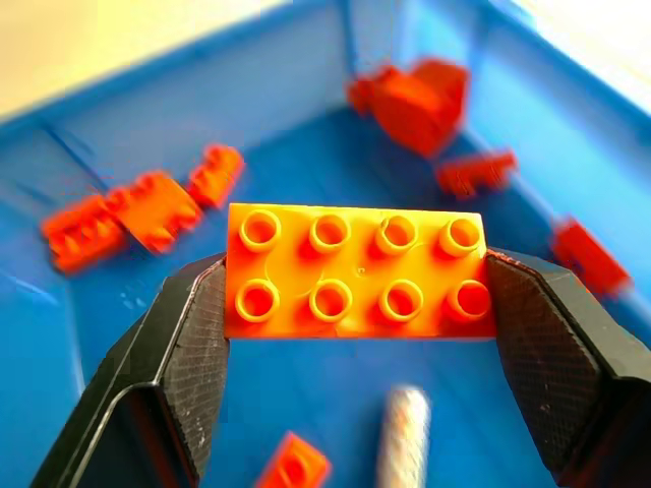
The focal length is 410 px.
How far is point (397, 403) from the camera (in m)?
0.14
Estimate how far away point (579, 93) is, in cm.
13.4
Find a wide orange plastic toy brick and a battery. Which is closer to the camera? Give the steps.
Wide orange plastic toy brick: pixel (315, 271), depth ≈ 9.1 cm
Battery: pixel (403, 446), depth ≈ 13.0 cm
Comparison: 9.1 < 13.0
Closer to the camera: wide orange plastic toy brick
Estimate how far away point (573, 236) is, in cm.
15.5
